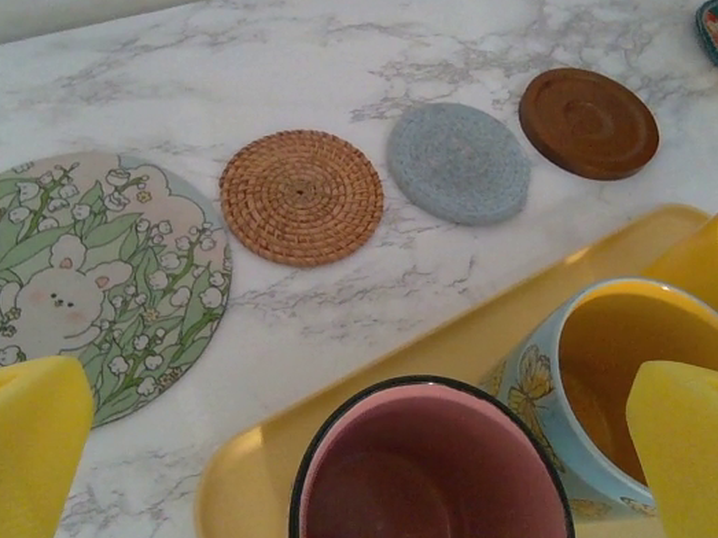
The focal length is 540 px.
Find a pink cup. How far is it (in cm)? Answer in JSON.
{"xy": [430, 485], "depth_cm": 26.0}
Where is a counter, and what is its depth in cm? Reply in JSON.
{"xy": [327, 45], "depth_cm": 44.2}
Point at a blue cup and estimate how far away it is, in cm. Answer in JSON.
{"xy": [603, 375], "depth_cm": 28.0}
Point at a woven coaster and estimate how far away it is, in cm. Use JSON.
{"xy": [302, 196], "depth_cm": 35.4}
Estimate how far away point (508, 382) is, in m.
0.230
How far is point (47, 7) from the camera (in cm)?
40.8
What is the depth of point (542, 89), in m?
0.431
